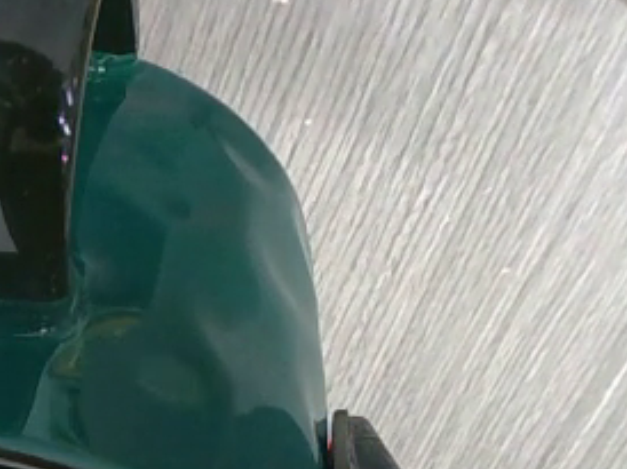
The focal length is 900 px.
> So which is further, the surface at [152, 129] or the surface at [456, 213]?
The surface at [456, 213].
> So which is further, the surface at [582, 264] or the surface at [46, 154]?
The surface at [582, 264].
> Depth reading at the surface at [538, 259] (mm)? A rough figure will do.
Around 270 mm.
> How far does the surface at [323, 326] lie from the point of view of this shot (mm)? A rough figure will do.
Around 272 mm.
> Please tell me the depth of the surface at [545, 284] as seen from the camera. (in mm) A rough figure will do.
Around 273 mm.
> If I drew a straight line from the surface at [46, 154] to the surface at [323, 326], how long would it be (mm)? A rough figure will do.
Around 198 mm.
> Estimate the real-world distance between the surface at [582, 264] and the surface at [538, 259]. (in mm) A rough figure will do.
Around 14 mm.
